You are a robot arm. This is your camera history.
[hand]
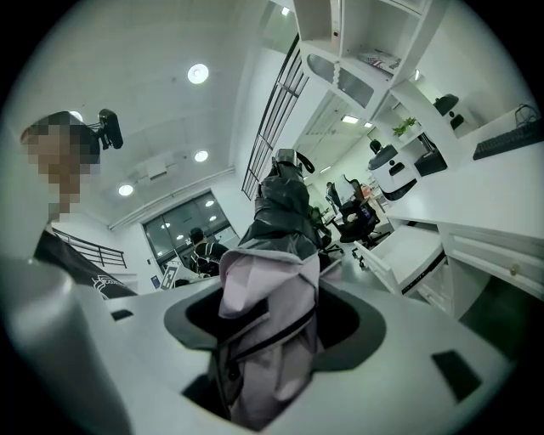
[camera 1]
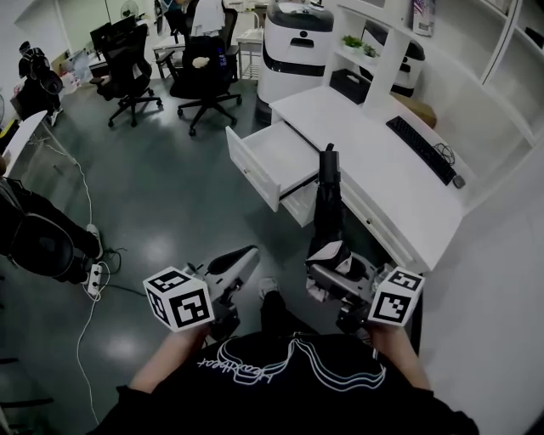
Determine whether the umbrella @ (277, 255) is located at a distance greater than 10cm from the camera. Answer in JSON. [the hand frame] {"estimate": false}
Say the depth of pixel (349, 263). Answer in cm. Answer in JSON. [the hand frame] {"estimate_cm": 169.6}
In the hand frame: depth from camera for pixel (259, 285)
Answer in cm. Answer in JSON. {"estimate_cm": 7.3}
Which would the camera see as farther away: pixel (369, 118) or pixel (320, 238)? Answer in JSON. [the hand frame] {"estimate": "pixel (320, 238)"}
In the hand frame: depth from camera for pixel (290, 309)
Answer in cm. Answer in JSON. {"estimate_cm": 7.7}
